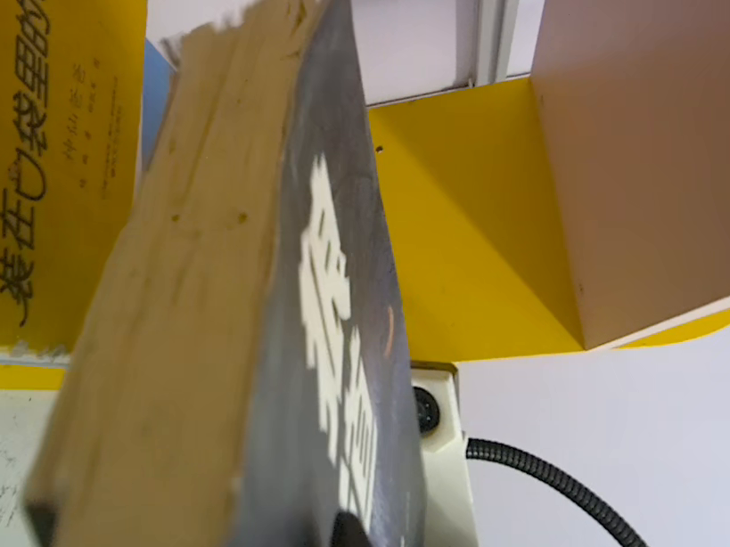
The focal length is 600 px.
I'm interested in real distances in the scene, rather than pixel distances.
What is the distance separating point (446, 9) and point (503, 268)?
0.234 metres

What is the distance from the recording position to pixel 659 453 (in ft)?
2.323

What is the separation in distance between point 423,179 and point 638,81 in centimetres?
24.2

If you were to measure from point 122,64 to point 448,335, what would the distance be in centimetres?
31.7

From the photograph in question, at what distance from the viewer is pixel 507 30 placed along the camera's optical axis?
0.537 m

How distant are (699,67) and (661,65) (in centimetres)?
2.9

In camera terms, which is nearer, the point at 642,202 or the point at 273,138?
the point at 273,138

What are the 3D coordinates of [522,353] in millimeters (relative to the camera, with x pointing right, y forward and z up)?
(108, 461, -50)

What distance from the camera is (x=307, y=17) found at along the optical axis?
0.092 meters

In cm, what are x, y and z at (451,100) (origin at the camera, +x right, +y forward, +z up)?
(6.7, 49.7, 13.4)

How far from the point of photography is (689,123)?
0.714 ft

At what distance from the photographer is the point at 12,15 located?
0.521 ft

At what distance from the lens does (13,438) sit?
0.408m

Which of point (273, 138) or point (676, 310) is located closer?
point (273, 138)

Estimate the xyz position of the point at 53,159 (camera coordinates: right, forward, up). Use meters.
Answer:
(-0.102, 0.180, 0.035)

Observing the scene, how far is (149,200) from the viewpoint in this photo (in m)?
0.071

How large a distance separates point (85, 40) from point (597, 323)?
0.337 m

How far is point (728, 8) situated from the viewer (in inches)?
6.98

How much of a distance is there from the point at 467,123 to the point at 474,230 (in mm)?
82

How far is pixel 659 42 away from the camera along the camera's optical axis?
0.228 meters
